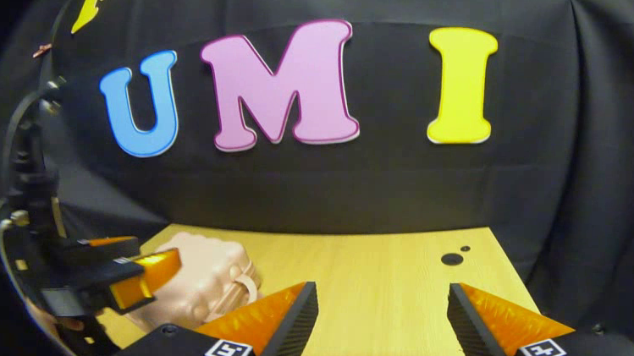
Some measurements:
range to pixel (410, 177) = 63 centimetres.
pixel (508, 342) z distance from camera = 6 centimetres.
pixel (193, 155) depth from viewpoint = 70 centimetres.
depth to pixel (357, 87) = 55 centimetres.
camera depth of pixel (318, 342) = 42 centimetres.
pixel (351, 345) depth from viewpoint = 40 centimetres.
